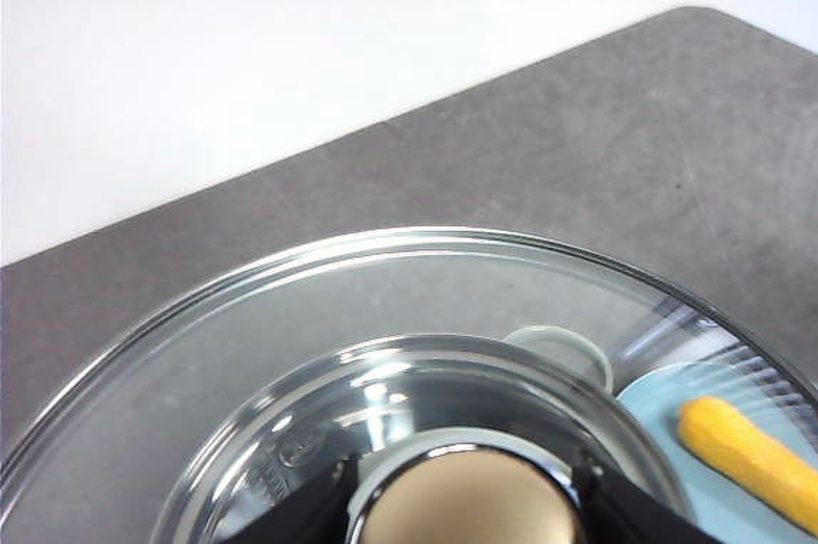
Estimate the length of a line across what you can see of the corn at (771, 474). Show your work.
Actual span: about 3.8 cm
Endpoints: (755, 496), (790, 449)
Span in the image = sqrt((790 - 755)^2 + (496 - 449)^2) = 59 px
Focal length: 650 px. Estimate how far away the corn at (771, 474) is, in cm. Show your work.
Depth = focal length * actual span / span in the image = 650 * 3.8 / 59 = 41.9 cm
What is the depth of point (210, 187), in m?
0.667
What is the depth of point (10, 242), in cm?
58.5
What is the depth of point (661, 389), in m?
0.493
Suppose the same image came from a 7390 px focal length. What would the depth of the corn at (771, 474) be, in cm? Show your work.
Depth = focal length * actual span / span in the image = 7390 * 3.8 / 59 = 476.0 cm
